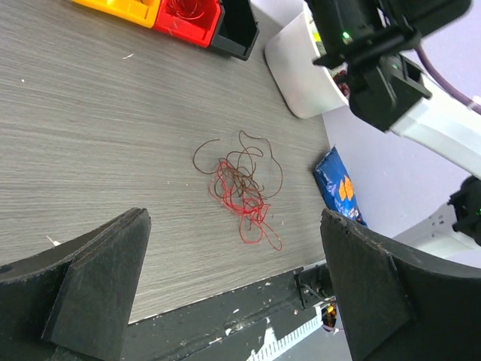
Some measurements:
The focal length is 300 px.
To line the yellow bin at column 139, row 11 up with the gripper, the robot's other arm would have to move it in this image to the right.
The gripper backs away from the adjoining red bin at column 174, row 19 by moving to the right.
